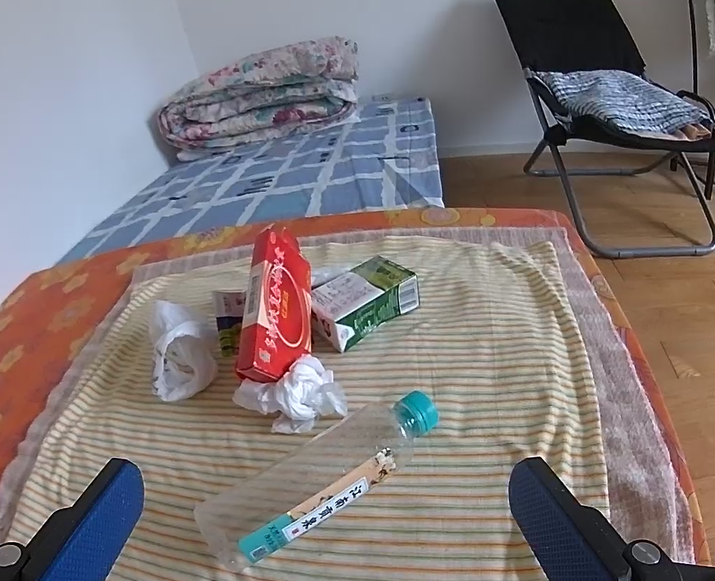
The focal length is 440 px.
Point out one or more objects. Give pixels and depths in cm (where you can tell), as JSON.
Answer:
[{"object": "striped cloth", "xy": [477, 431], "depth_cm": 32.3}, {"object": "plastic bottle", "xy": [315, 495]}, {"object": "red box", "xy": [273, 307], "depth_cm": 36.1}]

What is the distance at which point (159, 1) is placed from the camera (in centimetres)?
143.4

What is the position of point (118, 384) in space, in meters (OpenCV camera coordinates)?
(-0.268, 0.101, 0.428)

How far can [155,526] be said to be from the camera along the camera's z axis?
28.2 cm

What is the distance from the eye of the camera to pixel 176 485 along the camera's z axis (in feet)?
1.02

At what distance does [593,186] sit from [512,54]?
655mm

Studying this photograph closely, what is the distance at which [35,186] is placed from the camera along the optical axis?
0.91 m

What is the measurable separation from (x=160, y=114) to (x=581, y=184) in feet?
5.16

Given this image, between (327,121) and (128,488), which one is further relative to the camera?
(327,121)

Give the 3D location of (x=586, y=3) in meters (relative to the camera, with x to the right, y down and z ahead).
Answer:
(0.919, -1.159, 1.275)

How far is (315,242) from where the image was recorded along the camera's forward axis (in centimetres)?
61.1

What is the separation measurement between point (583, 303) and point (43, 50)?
4.685 feet

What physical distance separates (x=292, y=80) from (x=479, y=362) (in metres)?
1.25

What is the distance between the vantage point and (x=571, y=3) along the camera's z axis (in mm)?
1288

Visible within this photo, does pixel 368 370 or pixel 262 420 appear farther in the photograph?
pixel 368 370

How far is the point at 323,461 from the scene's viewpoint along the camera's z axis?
0.30m

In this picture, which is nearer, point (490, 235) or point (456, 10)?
point (490, 235)

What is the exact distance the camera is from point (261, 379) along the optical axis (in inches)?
13.51
